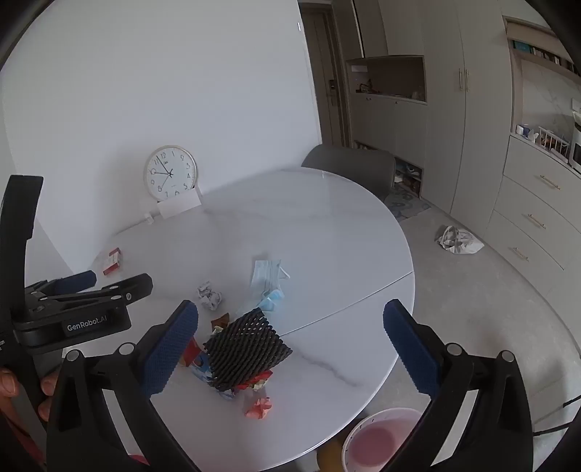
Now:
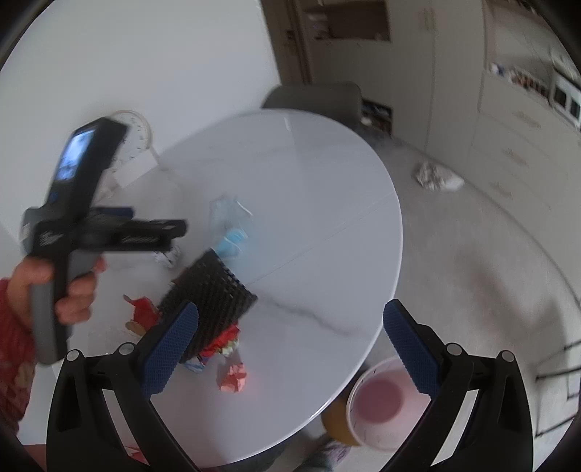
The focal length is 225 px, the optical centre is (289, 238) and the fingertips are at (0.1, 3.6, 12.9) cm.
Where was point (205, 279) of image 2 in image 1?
[251, 331]
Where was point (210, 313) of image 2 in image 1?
[248, 356]
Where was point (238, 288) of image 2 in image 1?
[275, 339]
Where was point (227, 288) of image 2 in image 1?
[265, 338]
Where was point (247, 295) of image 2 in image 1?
[282, 347]
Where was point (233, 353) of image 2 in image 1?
[261, 389]
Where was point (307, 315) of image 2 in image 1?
[326, 367]
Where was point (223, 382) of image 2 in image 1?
[249, 410]
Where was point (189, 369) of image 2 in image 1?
[222, 396]
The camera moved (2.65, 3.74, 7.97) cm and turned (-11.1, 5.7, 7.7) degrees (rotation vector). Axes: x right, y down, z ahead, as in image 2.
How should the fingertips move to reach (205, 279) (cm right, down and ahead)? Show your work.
In image 1: (251, 331)
Lens distortion: too large to triangulate
Depth by eye ≈ 25.6 cm
Right of the camera ≈ -10.2 cm
Down from the camera ≈ 4.9 cm
From the fingertips = (right, down, depth) − fingertips = (-10.2, 4.9, 25.6) − (0.1, 3.6, 12.9) = (-10.3, 1.3, 12.7) cm
Between the fingers? no
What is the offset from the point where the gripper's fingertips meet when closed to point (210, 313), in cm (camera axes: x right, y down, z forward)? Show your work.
In image 1: (248, 356)
Lens distortion: too large to triangulate
Depth by eye ≈ 23.4 cm
Right of the camera ≈ -9.0 cm
Down from the camera ≈ 8.5 cm
From the fingertips = (right, down, depth) − fingertips = (-9.0, 8.5, 23.4) − (0.1, 3.6, 12.9) = (-9.1, 4.9, 10.5) cm
Between the fingers? no
